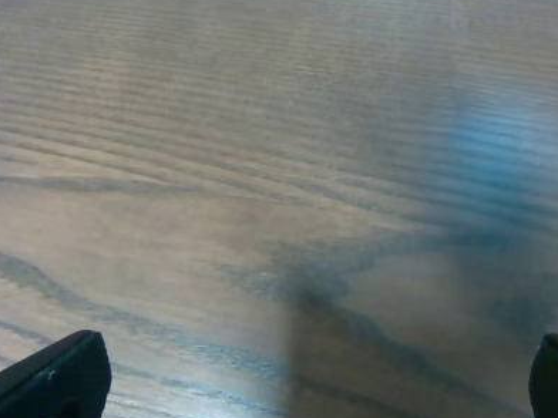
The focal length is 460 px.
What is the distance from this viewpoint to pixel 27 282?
22.1 cm

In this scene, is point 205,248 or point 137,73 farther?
point 137,73

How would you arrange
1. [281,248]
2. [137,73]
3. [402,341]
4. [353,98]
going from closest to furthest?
[402,341] < [281,248] < [353,98] < [137,73]

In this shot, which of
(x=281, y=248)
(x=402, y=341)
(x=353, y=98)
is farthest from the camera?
(x=353, y=98)

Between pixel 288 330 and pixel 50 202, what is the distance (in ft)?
0.441

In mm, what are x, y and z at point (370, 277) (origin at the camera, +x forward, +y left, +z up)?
(198, -40, -30)

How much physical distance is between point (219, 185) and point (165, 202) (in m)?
0.027

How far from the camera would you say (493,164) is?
0.687 feet

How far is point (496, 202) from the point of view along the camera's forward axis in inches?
7.97

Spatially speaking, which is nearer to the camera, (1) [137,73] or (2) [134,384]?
(2) [134,384]

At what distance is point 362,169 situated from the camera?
219mm

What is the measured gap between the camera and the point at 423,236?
20.1 cm

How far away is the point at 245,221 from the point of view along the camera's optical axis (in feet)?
0.712

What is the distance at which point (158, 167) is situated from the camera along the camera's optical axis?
0.772 feet

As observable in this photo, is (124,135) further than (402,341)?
Yes

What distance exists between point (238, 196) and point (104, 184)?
0.069m

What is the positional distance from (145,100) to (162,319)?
118 millimetres

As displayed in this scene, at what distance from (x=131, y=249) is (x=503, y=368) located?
167 millimetres

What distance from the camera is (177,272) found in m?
0.212

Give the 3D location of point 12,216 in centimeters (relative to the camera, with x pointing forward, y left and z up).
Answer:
(23.6, 13.0, -0.4)

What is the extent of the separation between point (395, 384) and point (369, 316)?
2.8cm

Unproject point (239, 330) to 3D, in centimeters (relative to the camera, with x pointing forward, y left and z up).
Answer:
(19.8, 1.6, -5.1)

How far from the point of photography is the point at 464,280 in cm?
19.1
